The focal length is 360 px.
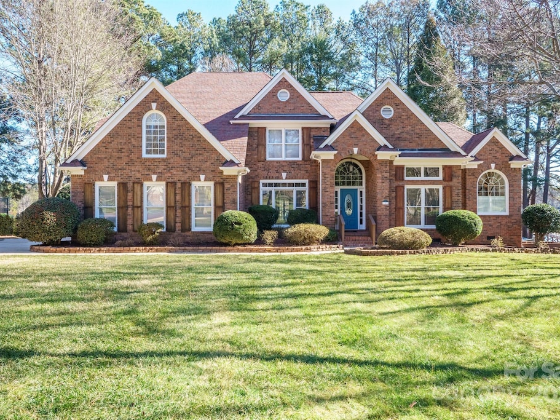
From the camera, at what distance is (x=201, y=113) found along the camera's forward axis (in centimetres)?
1851

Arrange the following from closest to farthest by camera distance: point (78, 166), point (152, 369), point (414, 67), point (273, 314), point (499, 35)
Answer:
point (152, 369) < point (273, 314) < point (499, 35) < point (78, 166) < point (414, 67)

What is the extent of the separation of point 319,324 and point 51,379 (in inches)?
114

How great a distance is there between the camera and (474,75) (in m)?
11.7

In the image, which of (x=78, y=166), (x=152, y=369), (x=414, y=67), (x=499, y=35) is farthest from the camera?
(x=414, y=67)

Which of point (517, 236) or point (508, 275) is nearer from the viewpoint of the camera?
point (508, 275)

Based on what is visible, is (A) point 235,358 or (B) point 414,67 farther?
(B) point 414,67

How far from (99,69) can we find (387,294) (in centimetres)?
1955

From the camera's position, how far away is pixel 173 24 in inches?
1338

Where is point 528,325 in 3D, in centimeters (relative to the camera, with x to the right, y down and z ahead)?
(320, 149, 451)

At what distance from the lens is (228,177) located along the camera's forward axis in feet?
49.6

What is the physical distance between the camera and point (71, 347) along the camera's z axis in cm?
393

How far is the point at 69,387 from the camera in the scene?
10.2 feet

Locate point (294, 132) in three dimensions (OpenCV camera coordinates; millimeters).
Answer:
(702, -3779, 17424)

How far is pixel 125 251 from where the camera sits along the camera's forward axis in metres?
13.0

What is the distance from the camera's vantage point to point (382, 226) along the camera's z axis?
50.6 ft

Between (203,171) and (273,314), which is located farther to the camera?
(203,171)

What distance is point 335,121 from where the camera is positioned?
55.9ft

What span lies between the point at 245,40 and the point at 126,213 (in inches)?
963

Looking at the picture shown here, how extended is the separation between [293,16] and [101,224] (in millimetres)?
28946

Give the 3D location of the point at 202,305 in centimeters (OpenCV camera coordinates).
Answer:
(-119, 146, 553)

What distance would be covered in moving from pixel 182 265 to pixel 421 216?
11795 mm

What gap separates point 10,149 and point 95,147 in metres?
26.2
